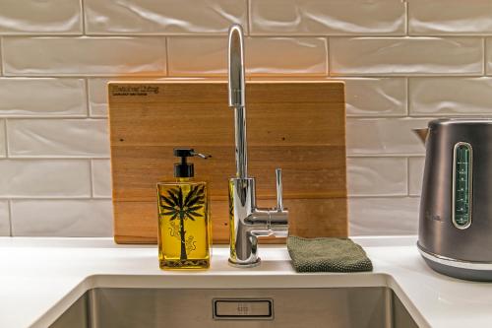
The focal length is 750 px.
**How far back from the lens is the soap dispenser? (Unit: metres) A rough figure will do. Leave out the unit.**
1.14

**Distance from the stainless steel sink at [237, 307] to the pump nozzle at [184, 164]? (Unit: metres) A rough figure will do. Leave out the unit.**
0.23

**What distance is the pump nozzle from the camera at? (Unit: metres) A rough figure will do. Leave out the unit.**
1.15

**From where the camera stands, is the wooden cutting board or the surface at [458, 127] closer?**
surface at [458, 127]

